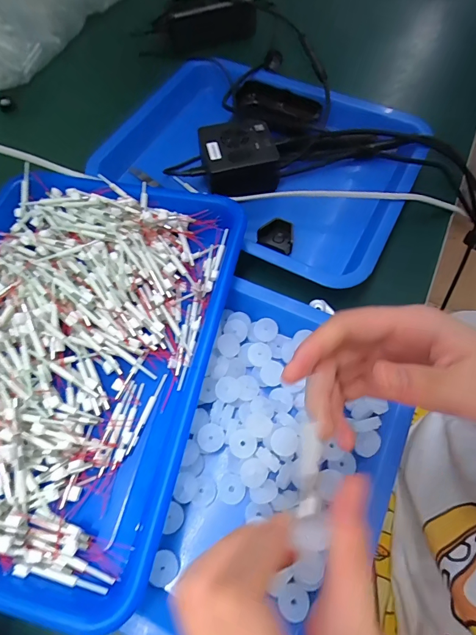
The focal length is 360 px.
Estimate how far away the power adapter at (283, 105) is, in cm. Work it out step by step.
Endpoints: (235, 94), (319, 120)
Actual span ≈ 11.1 cm
Span in pixels = √((319 − 235)² + (120 − 94)²) = 88 px
Distance = focal length × actual span ÷ span in pixels = 360 × 11.1 ÷ 88 = 45.4 cm
